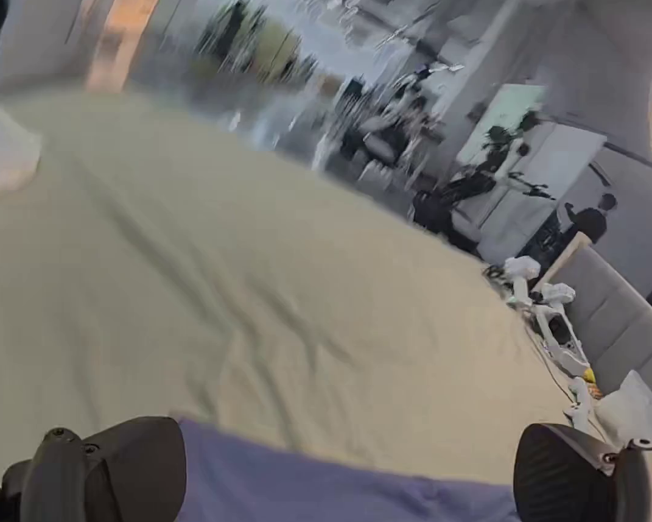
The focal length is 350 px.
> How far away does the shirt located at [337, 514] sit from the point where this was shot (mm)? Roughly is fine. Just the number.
258
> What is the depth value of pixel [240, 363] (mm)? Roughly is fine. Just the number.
366
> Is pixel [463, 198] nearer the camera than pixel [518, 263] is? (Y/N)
N
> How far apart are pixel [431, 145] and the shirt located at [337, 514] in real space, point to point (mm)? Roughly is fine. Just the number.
4272
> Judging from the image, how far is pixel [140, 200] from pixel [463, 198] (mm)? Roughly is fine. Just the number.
2872
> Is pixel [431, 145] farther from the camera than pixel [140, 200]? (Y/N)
Y
